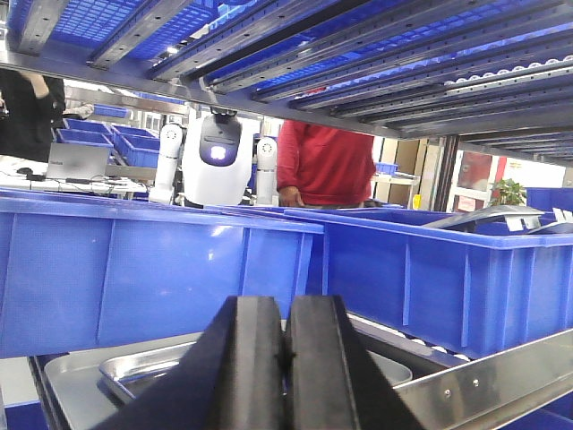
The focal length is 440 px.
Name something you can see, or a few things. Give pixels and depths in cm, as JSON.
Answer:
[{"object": "silver trays", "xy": [135, 372], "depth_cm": 50.1}]

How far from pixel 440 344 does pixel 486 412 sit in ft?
0.415

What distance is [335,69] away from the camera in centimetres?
92.7

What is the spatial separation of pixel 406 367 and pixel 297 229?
0.260 m

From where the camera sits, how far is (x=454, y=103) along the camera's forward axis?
107.9 centimetres

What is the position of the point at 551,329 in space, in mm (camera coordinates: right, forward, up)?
(439, 709, -214)

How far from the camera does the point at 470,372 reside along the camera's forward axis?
0.519m

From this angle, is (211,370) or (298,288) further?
(298,288)

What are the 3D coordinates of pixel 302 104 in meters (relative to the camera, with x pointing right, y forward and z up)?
(0.066, 1.141, 0.235)

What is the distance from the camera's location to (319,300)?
0.362 ft

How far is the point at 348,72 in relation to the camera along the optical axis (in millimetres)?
927

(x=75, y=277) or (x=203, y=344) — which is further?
(x=75, y=277)

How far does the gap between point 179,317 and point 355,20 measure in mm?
560

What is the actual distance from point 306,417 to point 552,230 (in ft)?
2.700

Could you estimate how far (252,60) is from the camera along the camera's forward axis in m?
0.926

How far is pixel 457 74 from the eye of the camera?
3.060ft

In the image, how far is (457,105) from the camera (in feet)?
3.557

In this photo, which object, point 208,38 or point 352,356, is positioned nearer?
point 352,356
